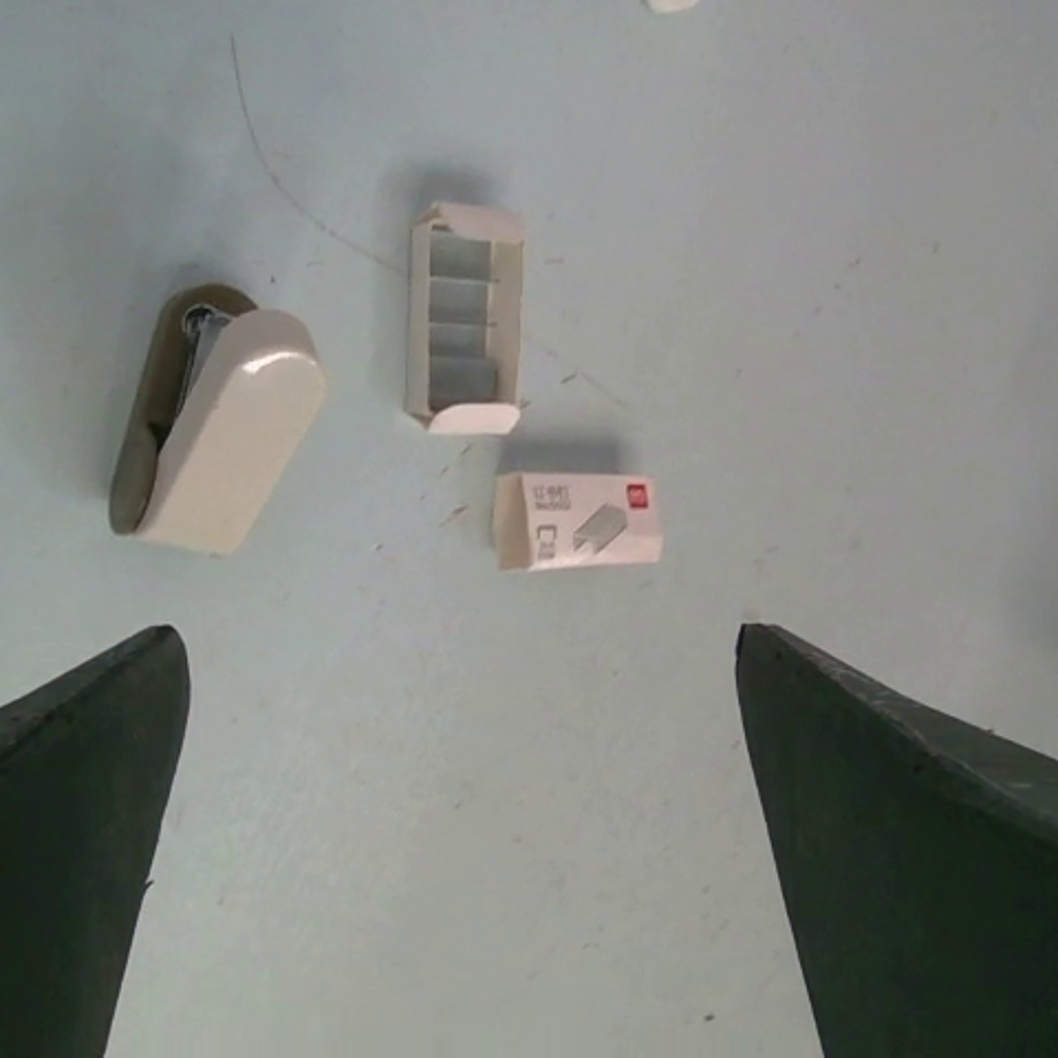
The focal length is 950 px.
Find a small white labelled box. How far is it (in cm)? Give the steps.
Position in the image: (571, 519)
Edges: (578, 474), (578, 565)
Span in the image = 565 - 474 = 91 px
True span ~ 2.8 cm
Depth = focal length * true span / span in the image = 950 * 2.8 / 91 = 29.2 cm
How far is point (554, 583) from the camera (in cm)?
32.2
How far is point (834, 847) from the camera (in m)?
0.11
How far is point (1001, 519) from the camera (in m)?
0.48
